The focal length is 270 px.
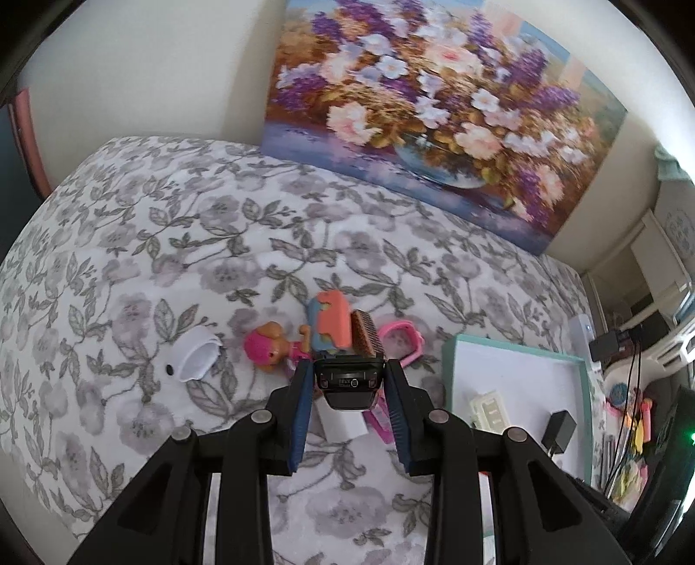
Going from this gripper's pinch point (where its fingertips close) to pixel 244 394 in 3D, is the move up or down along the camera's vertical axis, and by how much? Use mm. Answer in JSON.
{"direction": "down", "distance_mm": 56}

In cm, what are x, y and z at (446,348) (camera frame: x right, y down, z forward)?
(11.4, 5.7, 28.5)

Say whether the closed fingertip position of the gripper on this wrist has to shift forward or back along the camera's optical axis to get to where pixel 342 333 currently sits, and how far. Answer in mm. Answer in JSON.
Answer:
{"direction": "forward", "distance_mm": 116}

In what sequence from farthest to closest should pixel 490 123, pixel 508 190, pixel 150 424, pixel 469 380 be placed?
pixel 508 190 > pixel 490 123 > pixel 469 380 > pixel 150 424

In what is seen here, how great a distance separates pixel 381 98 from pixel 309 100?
0.377 feet

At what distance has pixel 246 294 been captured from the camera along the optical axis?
282 millimetres

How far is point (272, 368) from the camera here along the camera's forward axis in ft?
0.813

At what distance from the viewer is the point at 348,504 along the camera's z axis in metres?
0.194

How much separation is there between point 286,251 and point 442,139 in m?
0.302

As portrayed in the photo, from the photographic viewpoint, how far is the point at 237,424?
7.0cm

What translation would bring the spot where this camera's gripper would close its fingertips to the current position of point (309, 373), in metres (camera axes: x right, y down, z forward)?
(-0.015, -0.003, -0.022)

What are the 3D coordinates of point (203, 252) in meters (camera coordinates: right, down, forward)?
(-0.178, -0.057, 0.295)

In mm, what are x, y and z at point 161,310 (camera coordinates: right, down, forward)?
(-206, 14, 246)

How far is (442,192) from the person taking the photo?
41.8 cm

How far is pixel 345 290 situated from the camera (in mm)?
311

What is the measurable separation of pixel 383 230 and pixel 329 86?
9.92 inches

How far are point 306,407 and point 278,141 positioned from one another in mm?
455

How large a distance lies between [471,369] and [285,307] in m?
0.230

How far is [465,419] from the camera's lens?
25.6 cm

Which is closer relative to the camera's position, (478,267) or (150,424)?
(150,424)

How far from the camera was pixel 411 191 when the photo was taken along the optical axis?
16.97 inches

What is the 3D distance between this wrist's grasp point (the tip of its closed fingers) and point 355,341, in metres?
0.132

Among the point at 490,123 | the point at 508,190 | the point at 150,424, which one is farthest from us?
the point at 508,190

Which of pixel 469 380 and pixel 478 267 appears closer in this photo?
pixel 469 380

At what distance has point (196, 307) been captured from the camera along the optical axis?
0.260m

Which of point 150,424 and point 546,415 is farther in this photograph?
point 546,415

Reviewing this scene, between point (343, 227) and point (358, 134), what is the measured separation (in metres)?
0.168
